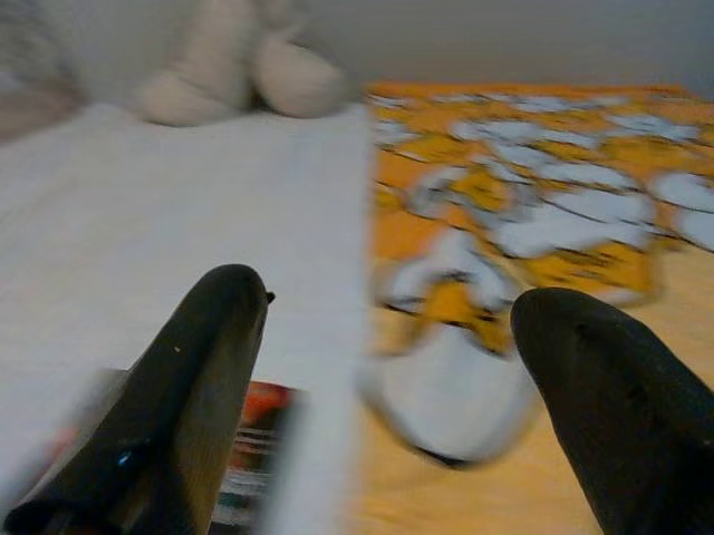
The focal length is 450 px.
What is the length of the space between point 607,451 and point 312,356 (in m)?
0.291

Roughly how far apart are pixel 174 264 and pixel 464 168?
1.380 ft

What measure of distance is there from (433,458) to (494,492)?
0.036m

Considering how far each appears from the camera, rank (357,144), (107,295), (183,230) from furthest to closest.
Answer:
(357,144) → (183,230) → (107,295)

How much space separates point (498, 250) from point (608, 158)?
370 mm

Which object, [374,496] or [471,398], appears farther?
[471,398]

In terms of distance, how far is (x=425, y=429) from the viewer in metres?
0.272

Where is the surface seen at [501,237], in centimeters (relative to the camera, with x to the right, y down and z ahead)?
(15.5, -3.0, 49.2)

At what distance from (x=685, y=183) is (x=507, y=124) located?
0.345 m

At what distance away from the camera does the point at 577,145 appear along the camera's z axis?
76.8cm

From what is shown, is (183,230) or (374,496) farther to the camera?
(183,230)

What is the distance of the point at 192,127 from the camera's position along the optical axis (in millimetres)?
981

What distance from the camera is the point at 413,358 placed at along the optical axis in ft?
1.077

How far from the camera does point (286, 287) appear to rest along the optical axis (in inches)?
17.22

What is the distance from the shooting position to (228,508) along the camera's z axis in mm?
244

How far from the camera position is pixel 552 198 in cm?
57.8

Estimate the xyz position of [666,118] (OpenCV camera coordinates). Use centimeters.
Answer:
(60.8, -29.1, 89.3)

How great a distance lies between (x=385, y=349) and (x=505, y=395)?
96 millimetres

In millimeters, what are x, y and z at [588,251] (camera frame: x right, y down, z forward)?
(237, -15, 467)

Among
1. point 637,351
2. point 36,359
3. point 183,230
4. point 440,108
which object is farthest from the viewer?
point 440,108

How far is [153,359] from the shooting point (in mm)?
67

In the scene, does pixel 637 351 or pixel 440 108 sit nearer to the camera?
pixel 637 351

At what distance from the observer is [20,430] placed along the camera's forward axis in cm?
30.1
